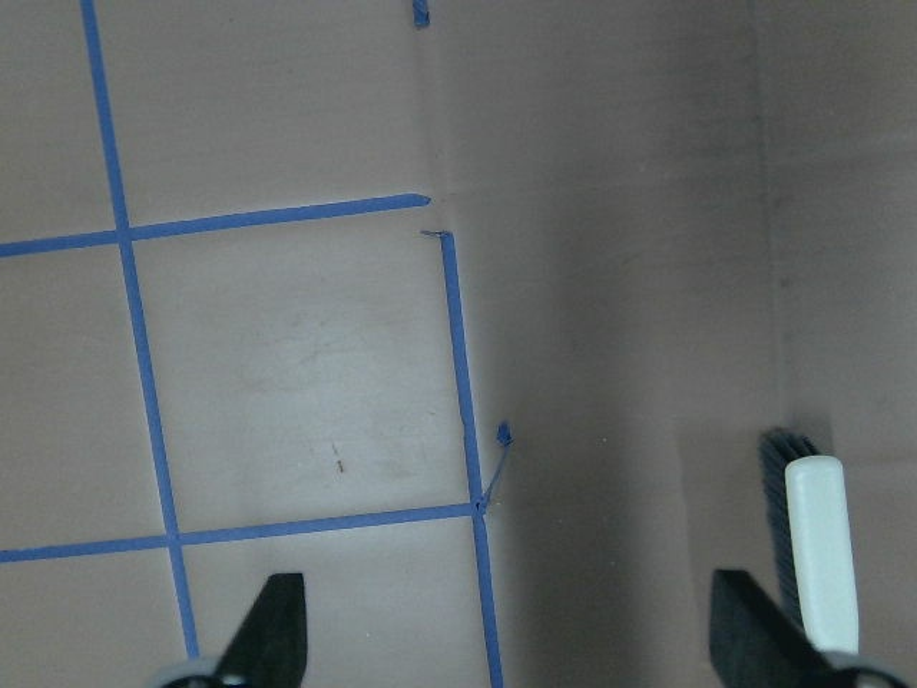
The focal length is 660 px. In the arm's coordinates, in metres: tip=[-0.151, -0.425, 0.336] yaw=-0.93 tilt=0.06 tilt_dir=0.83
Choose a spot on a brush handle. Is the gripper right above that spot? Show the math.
Brush handle: pixel (817, 498)
Spot straight below the gripper: (487, 395)
Offset right in the image ≈ 0.223 m
Offset up in the image ≈ -0.069 m
Image right, in the arm's axes = (cos(yaw), sin(yaw)) = (cos(-0.93), sin(-0.93)) = (0.598, -0.802)
Image up, in the arm's axes = (-sin(yaw), cos(yaw)) = (0.802, 0.598)
Move = offset right × image right + offset up × image up = 0.223 × (0.598, -0.802) + (-0.069) × (0.802, 0.598) = (0.078, -0.220) m
New position = tip + move = (-0.151, -0.425) + (0.078, -0.220) = (-0.073, -0.645) m
Distance to move = √(0.078² + (-0.220)²) = 0.233 m
Lined up (within 0.02 m)? 0.233 ≥ 0.02, so no
